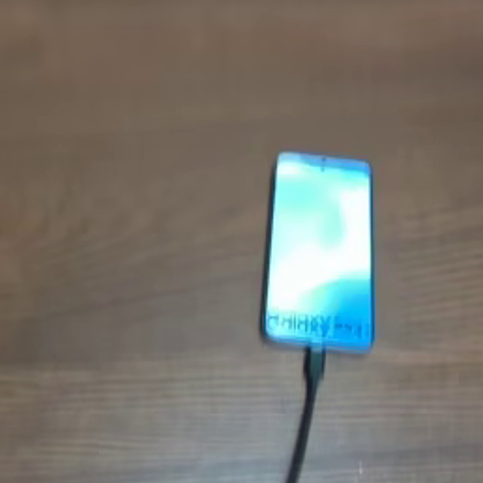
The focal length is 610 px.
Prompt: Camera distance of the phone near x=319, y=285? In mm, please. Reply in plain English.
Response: The phone near x=319, y=285 is at a depth of 426 mm.

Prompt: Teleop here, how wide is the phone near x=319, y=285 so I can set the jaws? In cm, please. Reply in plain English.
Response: The width across the phone near x=319, y=285 works out to 7 cm.

